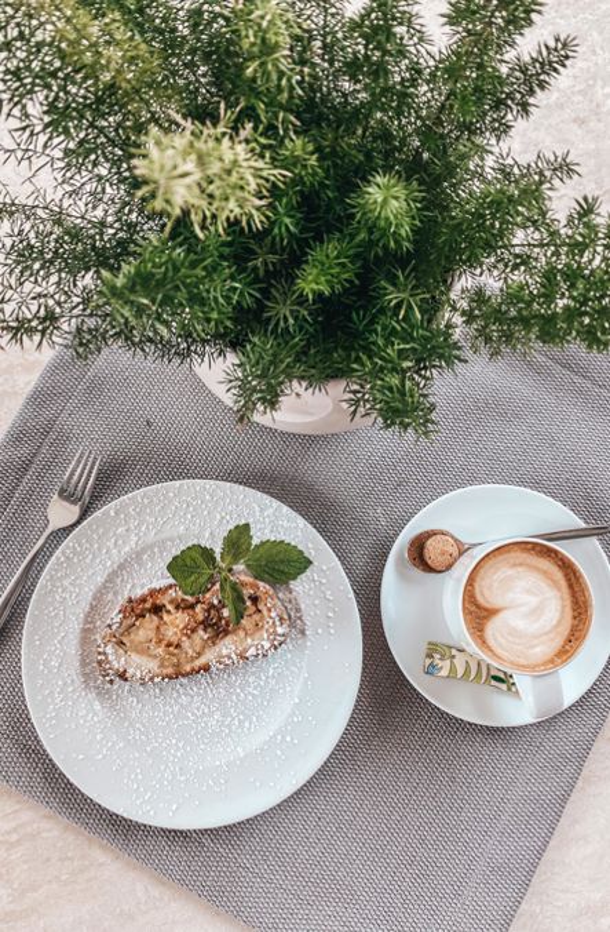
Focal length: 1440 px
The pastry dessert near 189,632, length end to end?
0.130 meters
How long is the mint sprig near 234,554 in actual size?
0.091 meters
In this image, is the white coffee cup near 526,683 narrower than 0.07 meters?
no
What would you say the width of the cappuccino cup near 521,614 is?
0.093 meters
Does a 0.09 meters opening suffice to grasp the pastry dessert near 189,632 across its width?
yes
